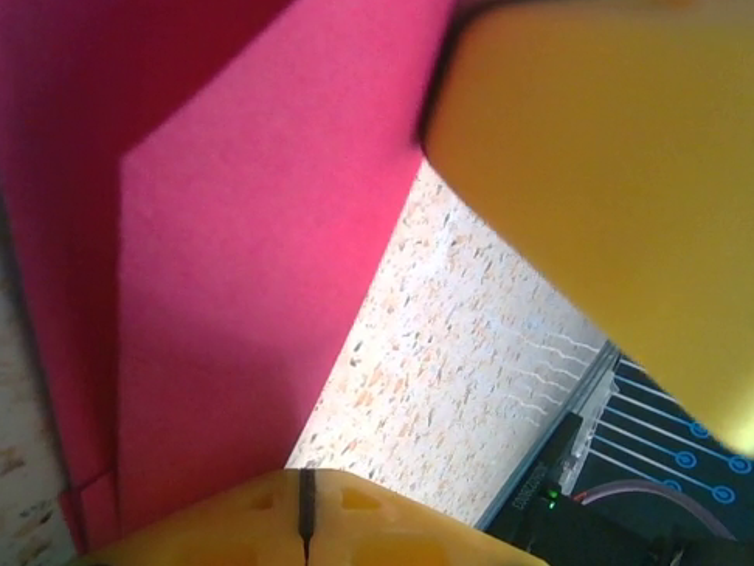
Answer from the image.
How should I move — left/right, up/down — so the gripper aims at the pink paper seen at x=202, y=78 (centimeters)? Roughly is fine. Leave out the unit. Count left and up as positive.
+1, +7
